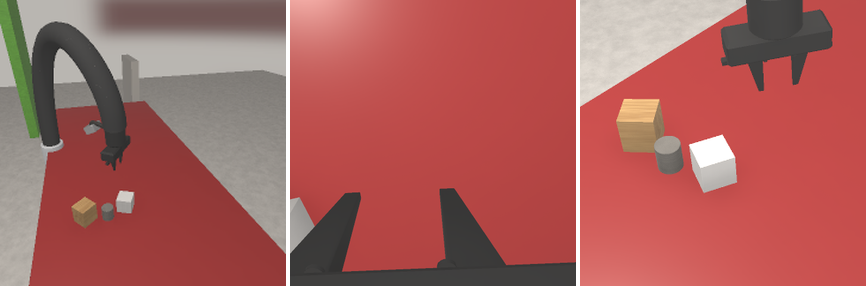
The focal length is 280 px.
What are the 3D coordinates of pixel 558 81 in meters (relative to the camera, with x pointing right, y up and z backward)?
(0.078, 0.038, -0.179)

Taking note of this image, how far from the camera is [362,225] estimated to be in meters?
0.217

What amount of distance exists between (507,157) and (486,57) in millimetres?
71

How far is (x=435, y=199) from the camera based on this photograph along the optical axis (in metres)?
0.211

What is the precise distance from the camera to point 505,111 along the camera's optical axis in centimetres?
18.5

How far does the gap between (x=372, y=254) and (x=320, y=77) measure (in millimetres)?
146

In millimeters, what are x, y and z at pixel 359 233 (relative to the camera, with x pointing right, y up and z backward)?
(-58, -71, -220)

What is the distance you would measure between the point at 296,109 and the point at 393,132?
0.205 feet

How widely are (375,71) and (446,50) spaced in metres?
0.044

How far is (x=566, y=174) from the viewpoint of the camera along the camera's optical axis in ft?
0.687

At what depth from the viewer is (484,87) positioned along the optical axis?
6.96 inches

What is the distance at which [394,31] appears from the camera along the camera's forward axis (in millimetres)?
159

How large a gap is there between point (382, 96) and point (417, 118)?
2.6cm

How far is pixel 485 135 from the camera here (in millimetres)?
191

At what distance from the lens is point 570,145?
0.199 meters

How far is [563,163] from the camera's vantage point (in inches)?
8.08

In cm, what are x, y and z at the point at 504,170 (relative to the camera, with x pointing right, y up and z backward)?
(5.1, -1.9, -20.4)

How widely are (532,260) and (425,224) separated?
0.101 metres
